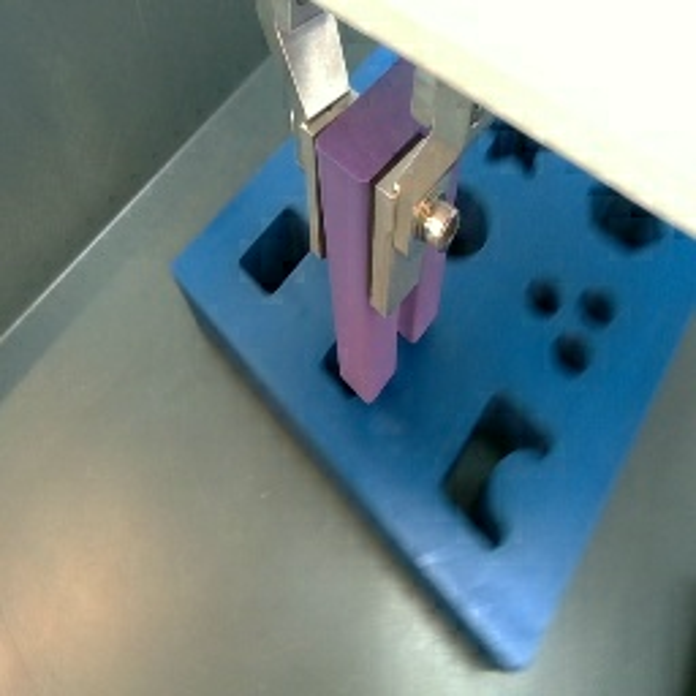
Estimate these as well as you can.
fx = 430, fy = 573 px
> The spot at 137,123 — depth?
Estimated at 31.7 centimeters.
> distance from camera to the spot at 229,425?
About 26.1 centimeters.
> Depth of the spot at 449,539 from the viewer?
The depth is 18.2 centimeters.
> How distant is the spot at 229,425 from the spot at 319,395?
Estimated: 7.9 centimeters.
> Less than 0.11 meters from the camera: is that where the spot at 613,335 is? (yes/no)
no
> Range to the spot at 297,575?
Estimated at 22.7 centimeters.
